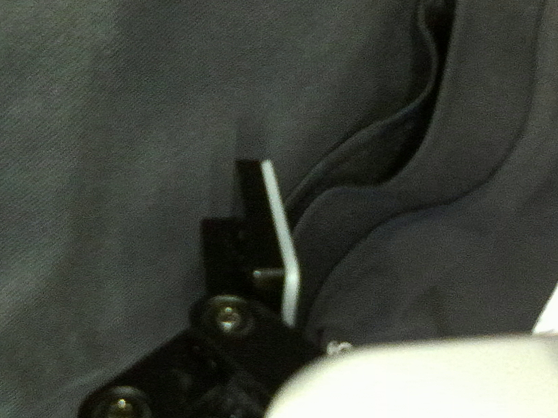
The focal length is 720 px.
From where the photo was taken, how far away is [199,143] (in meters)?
0.182

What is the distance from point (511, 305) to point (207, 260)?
6.88 inches

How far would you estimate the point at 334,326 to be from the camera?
0.227 m

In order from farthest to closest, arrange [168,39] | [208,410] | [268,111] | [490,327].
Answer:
[490,327], [268,111], [168,39], [208,410]

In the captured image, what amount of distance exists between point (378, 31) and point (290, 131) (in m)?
0.034

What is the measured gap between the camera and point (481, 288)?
0.839 ft

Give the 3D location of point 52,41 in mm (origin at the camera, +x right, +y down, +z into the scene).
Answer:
(-48, -36, 147)

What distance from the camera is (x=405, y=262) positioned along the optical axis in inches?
8.82

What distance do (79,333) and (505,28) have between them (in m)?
0.138

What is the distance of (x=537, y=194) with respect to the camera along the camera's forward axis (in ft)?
0.763

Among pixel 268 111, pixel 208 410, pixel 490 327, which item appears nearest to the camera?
pixel 208 410

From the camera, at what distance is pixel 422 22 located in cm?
19.3

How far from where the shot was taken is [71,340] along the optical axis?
0.640 feet

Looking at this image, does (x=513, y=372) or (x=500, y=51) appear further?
(x=500, y=51)

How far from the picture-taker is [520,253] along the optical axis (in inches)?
9.99

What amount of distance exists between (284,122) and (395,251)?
56 mm

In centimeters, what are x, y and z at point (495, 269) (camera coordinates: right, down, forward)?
(7.0, 2.0, 25.3)

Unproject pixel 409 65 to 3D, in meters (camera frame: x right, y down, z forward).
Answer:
(0.035, -0.040, 0.203)

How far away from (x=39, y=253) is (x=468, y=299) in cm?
14.8

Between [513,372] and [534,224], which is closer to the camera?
[513,372]

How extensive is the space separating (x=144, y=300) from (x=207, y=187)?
0.039m

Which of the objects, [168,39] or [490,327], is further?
[490,327]

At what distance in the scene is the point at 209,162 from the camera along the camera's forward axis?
187 mm
